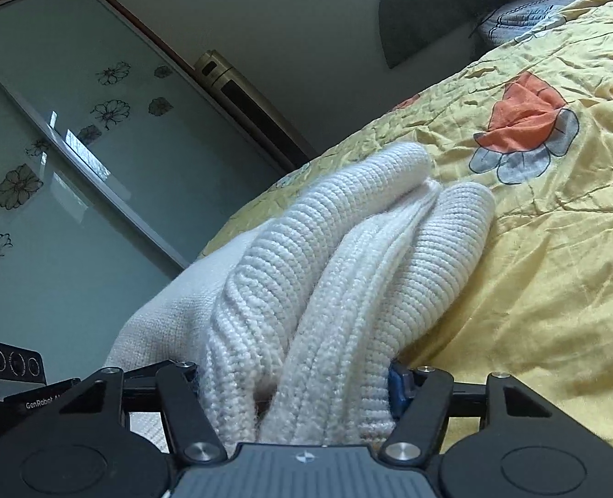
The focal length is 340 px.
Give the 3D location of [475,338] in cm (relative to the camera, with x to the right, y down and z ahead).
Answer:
(7.7, 3.9, 13.7)

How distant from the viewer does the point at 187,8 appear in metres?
1.249

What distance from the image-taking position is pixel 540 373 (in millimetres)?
101

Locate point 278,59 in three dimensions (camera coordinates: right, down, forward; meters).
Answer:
(-0.117, -0.824, 1.314)

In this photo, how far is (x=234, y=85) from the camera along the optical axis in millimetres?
1256

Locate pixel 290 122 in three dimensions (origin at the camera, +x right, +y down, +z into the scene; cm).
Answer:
(-7.3, -58.0, 148.2)

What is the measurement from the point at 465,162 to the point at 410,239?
0.158m

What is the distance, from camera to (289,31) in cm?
122.2

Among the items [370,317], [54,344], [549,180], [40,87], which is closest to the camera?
[370,317]

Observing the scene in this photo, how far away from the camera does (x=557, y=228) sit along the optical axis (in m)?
0.139

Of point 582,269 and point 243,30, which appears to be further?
point 243,30

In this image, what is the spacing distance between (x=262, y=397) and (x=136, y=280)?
1092 mm

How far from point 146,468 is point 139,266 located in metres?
1.154

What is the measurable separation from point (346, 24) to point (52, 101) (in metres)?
1.174

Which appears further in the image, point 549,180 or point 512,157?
point 512,157

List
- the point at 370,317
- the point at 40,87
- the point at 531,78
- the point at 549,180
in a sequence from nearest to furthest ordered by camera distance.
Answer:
the point at 370,317, the point at 549,180, the point at 531,78, the point at 40,87

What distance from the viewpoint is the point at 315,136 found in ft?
4.885

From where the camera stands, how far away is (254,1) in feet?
3.834

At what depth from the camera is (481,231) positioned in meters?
0.151

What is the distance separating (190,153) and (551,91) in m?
1.344

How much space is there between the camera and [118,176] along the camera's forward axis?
1.079 m

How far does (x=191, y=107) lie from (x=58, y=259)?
92.2cm

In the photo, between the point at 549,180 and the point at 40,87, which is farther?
the point at 40,87
